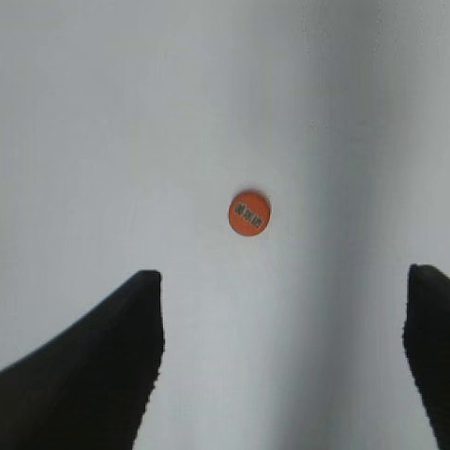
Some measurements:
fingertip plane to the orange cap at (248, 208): 19 centimetres
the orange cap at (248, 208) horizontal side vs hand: left
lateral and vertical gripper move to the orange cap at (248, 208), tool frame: 2 centimetres left and 6 centimetres down
